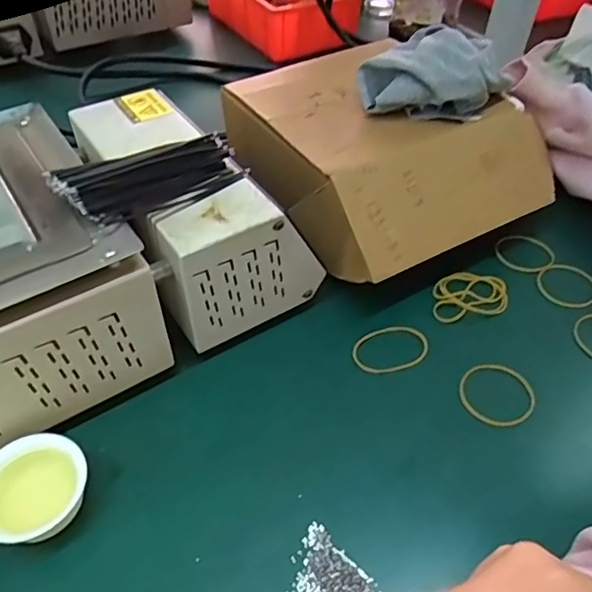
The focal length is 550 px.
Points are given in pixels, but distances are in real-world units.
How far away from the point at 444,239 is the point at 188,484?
23.1 centimetres

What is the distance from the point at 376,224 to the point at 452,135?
9.6 centimetres

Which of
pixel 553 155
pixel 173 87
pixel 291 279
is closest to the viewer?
pixel 291 279

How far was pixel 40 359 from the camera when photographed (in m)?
0.278

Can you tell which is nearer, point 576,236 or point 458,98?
point 458,98

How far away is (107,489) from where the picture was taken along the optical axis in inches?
11.88

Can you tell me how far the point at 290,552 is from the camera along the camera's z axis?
0.281 meters

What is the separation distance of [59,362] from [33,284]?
0.045m

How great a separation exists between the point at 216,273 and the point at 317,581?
0.555ft

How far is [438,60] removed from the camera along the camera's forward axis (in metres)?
0.383

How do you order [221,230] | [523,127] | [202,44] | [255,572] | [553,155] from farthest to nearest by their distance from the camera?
[202,44]
[553,155]
[523,127]
[221,230]
[255,572]

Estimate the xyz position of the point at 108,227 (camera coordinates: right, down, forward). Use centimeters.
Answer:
(-9.9, -3.6, 29.0)

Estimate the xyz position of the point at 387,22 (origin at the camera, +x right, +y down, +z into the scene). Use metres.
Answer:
(0.122, -0.366, 0.734)

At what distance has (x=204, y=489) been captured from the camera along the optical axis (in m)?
0.317

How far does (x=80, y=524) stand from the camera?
11.40 inches

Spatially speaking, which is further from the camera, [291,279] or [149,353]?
[291,279]

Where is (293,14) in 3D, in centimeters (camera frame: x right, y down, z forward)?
(-0.2, -31.6, 61.7)

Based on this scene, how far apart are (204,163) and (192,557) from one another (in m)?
0.223

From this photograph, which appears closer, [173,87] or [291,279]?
[291,279]

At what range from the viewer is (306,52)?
0.641 metres

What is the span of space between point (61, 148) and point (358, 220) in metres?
0.192

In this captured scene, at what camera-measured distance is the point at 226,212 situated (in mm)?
314

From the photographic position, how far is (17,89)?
2.020 ft
